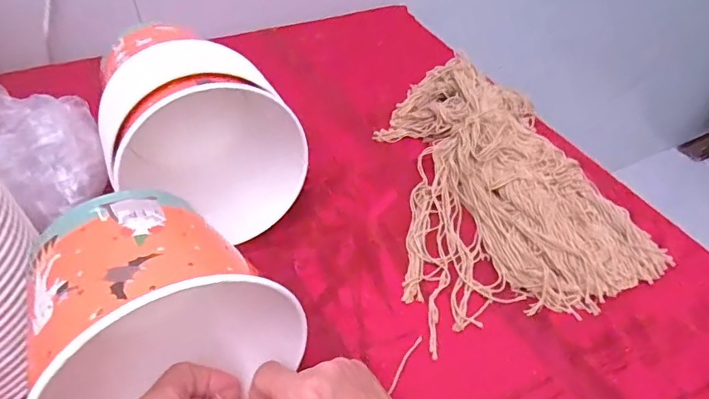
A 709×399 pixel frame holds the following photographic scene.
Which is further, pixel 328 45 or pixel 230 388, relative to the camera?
pixel 328 45

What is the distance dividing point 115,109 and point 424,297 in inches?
12.88

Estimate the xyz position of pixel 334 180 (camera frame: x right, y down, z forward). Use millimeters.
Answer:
(-22, -21, 560)

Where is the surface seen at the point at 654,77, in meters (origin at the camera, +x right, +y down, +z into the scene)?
(0.417, -0.170, 0.662)

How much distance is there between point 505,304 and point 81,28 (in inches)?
27.55

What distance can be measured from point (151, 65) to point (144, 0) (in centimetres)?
37.8

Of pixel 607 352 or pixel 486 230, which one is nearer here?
pixel 607 352

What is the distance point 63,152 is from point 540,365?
1.511 feet

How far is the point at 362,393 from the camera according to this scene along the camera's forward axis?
32.7cm

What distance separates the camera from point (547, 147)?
1.885ft

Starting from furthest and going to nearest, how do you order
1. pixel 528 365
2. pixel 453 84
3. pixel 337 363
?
pixel 453 84 → pixel 528 365 → pixel 337 363

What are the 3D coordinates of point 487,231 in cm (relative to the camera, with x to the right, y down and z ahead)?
(13.7, 3.2, 49.9)

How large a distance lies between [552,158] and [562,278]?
0.163m

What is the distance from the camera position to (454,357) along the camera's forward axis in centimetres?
41.1

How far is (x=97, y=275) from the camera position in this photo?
0.954ft

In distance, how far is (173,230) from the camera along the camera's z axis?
0.330 m

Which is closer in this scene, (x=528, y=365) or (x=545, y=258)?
(x=528, y=365)

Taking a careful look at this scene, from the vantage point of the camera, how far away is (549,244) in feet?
1.567

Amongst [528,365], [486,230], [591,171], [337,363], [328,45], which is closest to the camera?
[337,363]

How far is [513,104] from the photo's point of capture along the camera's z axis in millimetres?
650

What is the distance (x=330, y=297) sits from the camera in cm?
45.3

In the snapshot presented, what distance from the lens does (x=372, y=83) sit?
719 millimetres

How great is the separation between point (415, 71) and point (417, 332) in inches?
17.38
